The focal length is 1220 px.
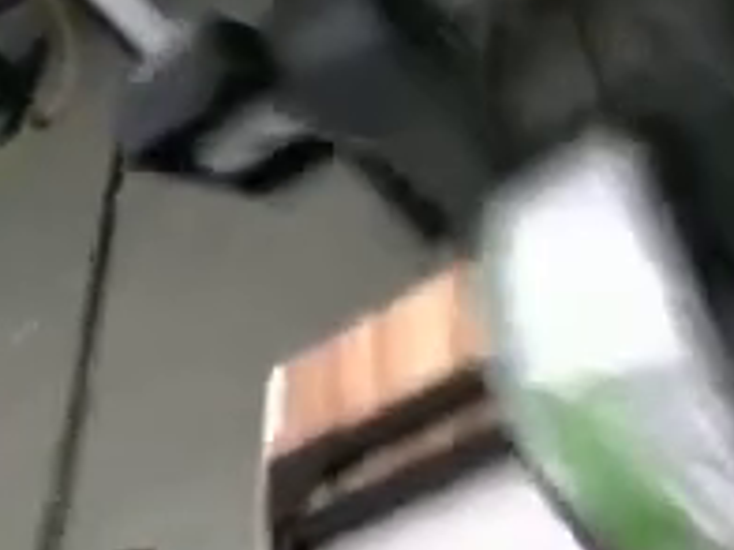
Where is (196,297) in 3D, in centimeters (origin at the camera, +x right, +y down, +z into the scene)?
(-43.2, 6.2, 307.3)

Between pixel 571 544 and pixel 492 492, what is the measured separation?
0.073m

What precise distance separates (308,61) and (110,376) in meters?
2.945

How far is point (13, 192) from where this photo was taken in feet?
14.934

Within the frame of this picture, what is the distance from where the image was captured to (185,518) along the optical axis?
247.4 centimetres

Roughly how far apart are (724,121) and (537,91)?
0.039 m

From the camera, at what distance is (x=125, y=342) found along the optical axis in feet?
10.381

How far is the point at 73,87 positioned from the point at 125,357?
2012 millimetres

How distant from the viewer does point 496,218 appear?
0.742 feet

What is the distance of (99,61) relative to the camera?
480.8 centimetres

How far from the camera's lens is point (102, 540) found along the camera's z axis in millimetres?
2634

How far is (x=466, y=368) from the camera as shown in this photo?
0.756 metres

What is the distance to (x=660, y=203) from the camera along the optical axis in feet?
0.692

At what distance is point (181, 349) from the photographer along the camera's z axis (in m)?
2.939

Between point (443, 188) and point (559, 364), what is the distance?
4.2cm

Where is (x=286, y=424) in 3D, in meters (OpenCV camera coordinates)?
(-0.057, 0.106, 0.844)

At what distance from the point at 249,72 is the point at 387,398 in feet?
1.840

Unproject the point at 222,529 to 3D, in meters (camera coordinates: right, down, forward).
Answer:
(-0.288, 0.507, 2.367)
